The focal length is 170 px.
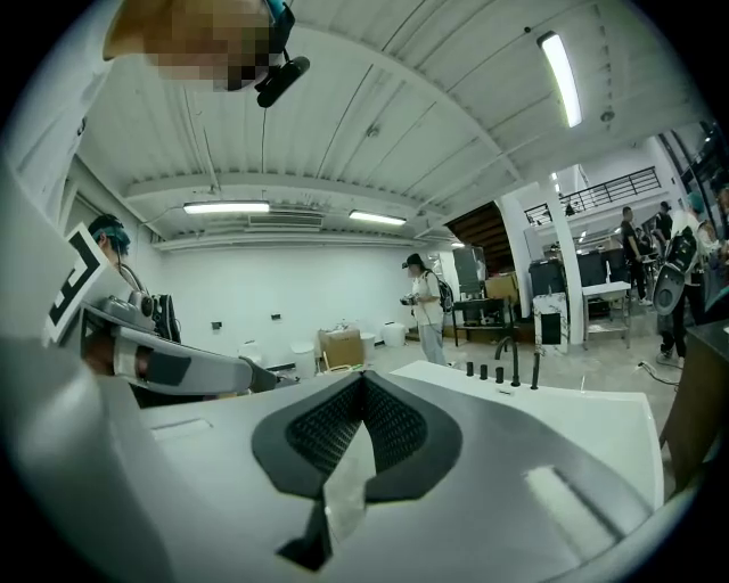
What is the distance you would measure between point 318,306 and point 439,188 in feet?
10.92

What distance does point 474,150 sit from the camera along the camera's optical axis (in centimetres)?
174.0

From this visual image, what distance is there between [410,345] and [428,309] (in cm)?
206.8

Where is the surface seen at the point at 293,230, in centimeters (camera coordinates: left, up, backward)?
(128.7, 107.9, -294.4)

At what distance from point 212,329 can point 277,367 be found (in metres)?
1.44

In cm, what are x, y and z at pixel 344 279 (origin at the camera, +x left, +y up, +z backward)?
(43.7, 22.3, -398.8)

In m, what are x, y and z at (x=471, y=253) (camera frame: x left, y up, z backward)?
(-2.351, 0.781, -3.349)

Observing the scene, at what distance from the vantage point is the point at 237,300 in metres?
2.87

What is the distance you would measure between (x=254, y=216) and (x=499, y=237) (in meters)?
5.34

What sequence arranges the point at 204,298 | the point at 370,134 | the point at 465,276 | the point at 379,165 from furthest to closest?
the point at 465,276, the point at 204,298, the point at 379,165, the point at 370,134

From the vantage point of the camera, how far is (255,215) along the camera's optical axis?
2.40 m

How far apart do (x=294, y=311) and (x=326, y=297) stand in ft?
2.44

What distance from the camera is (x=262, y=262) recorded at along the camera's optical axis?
3184 mm

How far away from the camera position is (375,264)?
4.45m

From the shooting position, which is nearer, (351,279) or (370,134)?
(370,134)

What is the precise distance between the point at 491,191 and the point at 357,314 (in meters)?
3.79

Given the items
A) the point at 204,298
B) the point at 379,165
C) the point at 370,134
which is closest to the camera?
the point at 370,134

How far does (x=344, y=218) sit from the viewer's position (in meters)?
3.44

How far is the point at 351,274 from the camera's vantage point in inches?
160.75

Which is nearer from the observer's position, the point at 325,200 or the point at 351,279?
the point at 325,200

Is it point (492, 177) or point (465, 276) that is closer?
point (492, 177)

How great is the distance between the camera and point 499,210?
120.05 inches

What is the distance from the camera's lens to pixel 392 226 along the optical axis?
4.08 m
